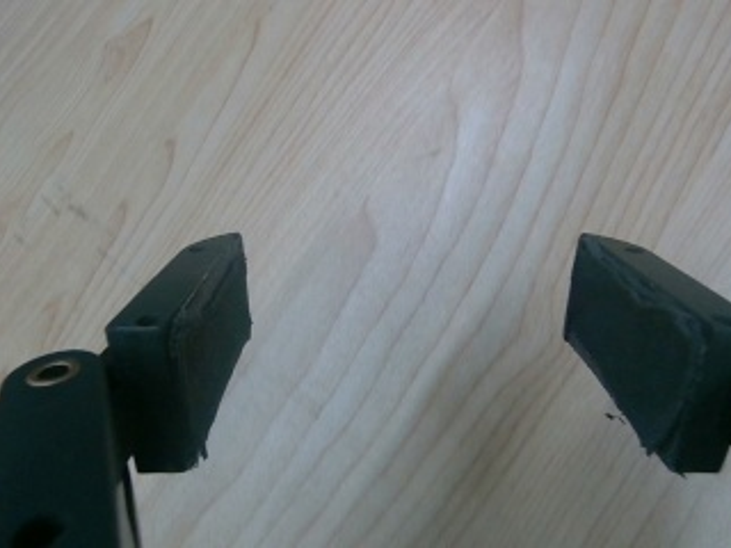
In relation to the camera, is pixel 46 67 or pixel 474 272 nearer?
pixel 474 272

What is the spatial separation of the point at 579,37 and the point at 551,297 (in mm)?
91

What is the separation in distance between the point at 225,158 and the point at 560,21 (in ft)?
0.438

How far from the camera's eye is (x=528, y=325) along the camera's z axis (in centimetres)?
14.4

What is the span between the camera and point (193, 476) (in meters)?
0.164

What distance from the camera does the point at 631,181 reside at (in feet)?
0.478

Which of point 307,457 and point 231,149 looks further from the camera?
point 231,149

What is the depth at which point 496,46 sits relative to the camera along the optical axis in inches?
6.86

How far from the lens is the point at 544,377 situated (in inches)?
5.46

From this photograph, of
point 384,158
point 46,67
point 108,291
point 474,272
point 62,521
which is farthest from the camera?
point 46,67

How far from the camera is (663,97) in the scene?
0.492 ft

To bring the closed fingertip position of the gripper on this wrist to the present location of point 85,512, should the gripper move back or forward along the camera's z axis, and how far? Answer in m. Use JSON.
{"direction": "back", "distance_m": 0.063}

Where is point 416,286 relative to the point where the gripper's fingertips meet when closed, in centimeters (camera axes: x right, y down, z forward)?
(0.5, 0.2, 4.6)

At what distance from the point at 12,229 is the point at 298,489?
0.183m

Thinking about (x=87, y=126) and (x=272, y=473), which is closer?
(x=272, y=473)

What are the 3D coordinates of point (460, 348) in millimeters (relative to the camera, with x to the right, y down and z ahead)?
(28, 22, 148)

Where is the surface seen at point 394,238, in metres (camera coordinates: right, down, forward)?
(0.010, -0.012, 0.165)

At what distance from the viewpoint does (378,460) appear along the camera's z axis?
147 millimetres

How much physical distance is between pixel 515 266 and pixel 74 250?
181mm

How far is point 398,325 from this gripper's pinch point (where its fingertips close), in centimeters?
4.7

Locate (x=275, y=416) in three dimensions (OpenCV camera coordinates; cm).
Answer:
(-2.9, 4.6, 16.1)

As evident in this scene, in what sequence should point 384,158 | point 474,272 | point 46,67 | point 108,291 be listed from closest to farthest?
point 474,272, point 384,158, point 108,291, point 46,67

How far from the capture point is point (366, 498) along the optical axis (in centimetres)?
14.5

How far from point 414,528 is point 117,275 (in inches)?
5.79

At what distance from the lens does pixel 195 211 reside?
0.196 m

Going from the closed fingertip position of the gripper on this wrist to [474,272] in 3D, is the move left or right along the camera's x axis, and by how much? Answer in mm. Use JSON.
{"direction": "right", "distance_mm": 22}

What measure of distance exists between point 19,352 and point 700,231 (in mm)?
250
